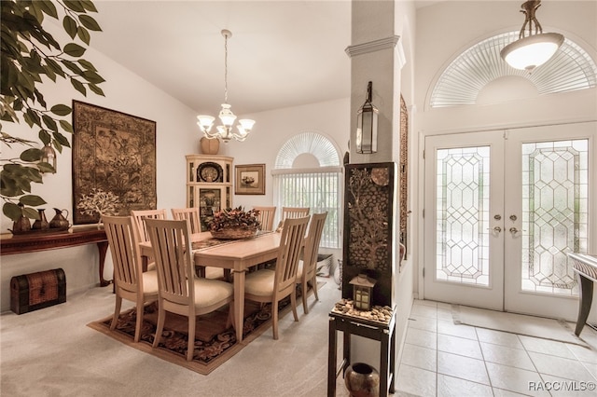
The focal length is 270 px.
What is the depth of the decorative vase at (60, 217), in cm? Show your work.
Edge pixels: (59, 209), (59, 229)
True size ≈ 25.0 cm
Apparent size = 229 - 209 = 20 px
Distance = focal length · true size / apparent size = 270 · 25.0 / 20 = 337.5 cm
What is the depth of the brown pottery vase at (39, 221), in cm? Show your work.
Edge pixels: (40, 208), (40, 230)
True size ≈ 25.5 cm
Apparent size = 230 - 208 = 22 px
Distance = focal length · true size / apparent size = 270 · 25.5 / 22 = 313.0 cm
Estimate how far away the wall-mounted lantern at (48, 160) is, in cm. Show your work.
Edge pixels: (50, 143), (52, 173)
True size ≈ 34.2 cm
Apparent size = √((52 - 50)² + (173 - 143)²) = 30 px
Distance = focal length · true size / apparent size = 270 · 34.2 / 30 = 307.8 cm
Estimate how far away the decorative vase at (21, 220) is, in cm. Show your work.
Edge pixels: (21, 203), (16, 234)
True size ≈ 34.6 cm
Apparent size = √((21 - 16)² + (234 - 203)²) = 31 px
Distance = focal length · true size / apparent size = 270 · 34.6 / 31 = 301.4 cm
